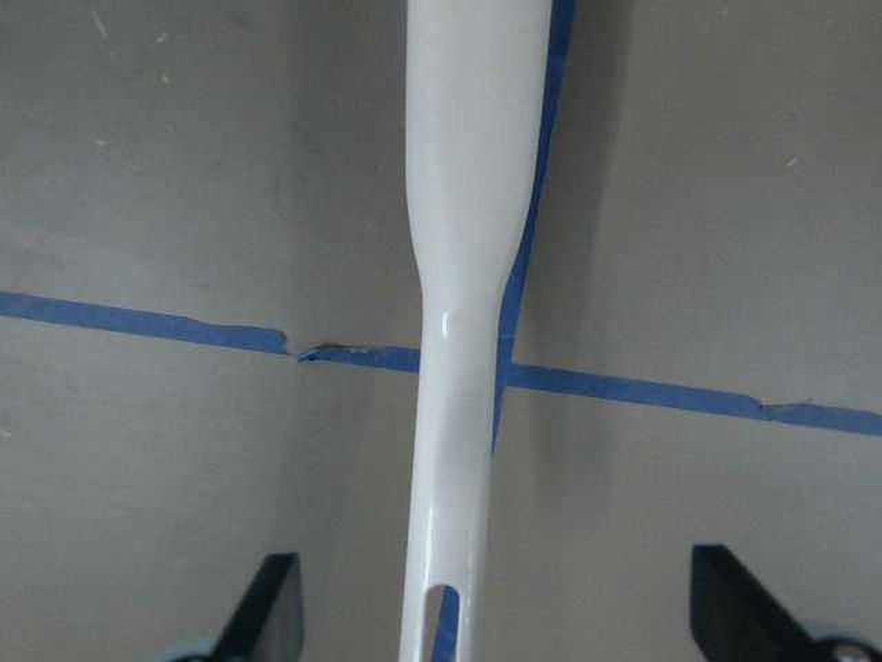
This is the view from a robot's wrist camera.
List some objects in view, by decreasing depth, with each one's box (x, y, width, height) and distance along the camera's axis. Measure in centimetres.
1. blue tape: [303, 348, 579, 88], 25.5 cm
2. blue tape: [0, 291, 289, 65], 24.9 cm
3. blue tape: [492, 0, 84, 450], 24.2 cm
4. white plastic spoon: [400, 0, 151, 662], 17.6 cm

